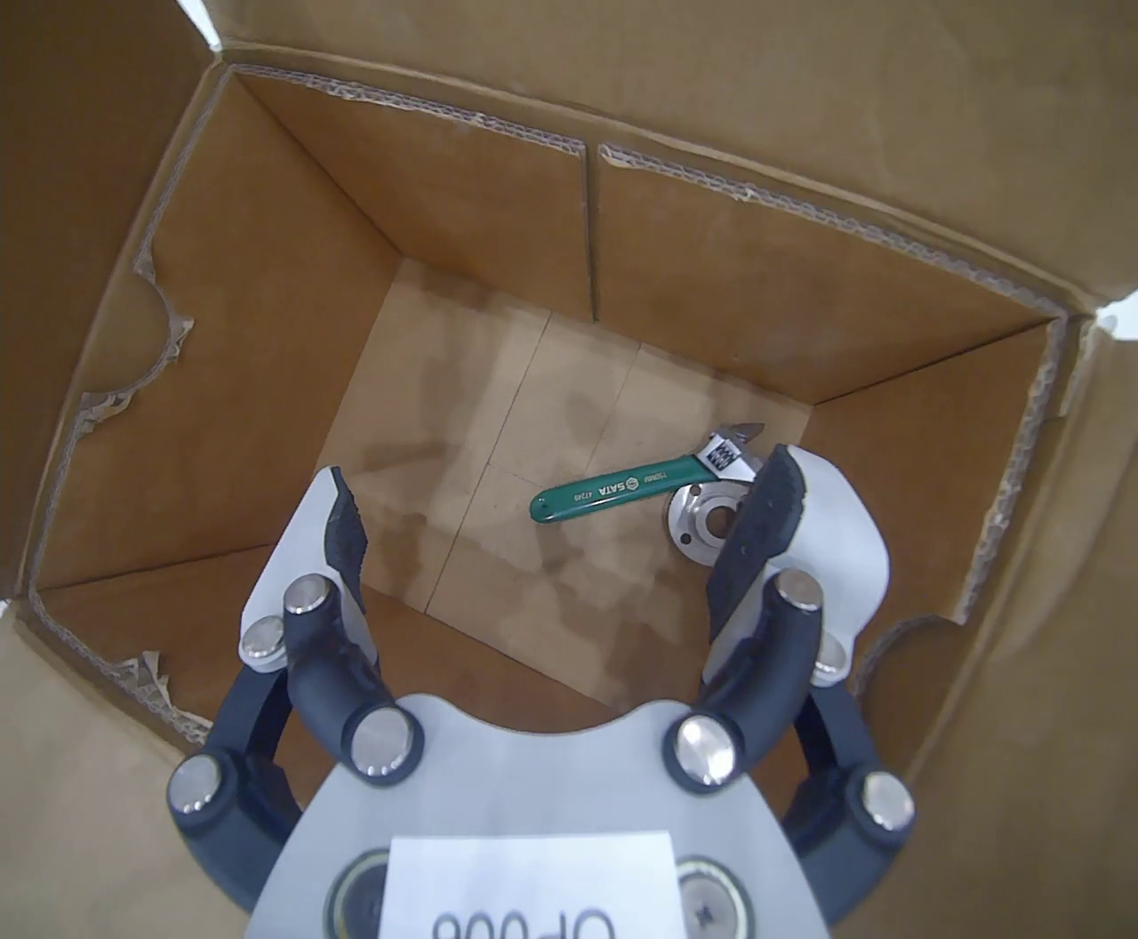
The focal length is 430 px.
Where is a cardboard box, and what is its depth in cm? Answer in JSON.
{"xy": [460, 255], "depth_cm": 25.1}
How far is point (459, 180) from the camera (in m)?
0.171
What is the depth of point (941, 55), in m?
0.070
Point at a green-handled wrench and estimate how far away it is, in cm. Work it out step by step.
Location: (721, 458)
Opposite edges: (536, 495), (746, 452)
Span in pixels = sqrt((746 - 536)^2 + (495 - 452)^2) = 214 px
True span: about 12.9 cm
Distance from the camera = focal length * true span / span in pixels = 430 * 12.9 / 214 = 25.9 cm
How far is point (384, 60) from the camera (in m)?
0.126
